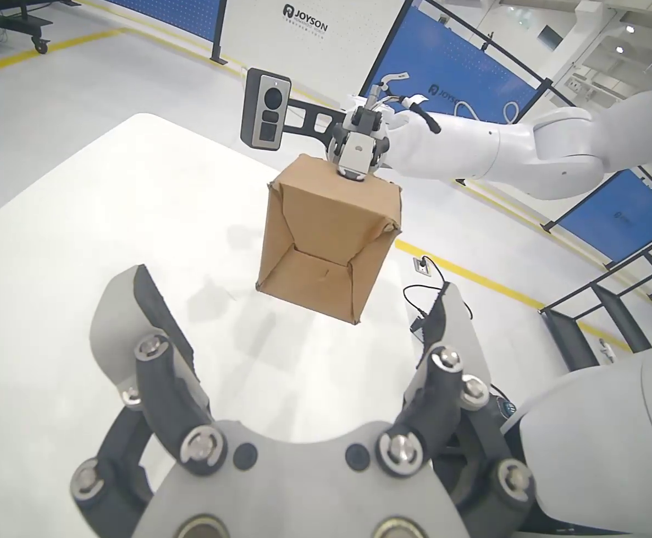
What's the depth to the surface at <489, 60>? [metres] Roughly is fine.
The surface at <489, 60> sits about 2.32 m away.
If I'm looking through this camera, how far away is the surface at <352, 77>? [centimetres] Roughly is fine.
It's 251 cm away.
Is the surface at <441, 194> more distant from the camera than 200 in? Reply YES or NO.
NO.
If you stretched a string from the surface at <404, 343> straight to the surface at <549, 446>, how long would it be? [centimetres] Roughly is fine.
It's about 23 cm.
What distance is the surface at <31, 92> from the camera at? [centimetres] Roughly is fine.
The depth is 116 cm.
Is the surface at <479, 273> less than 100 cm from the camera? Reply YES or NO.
NO.
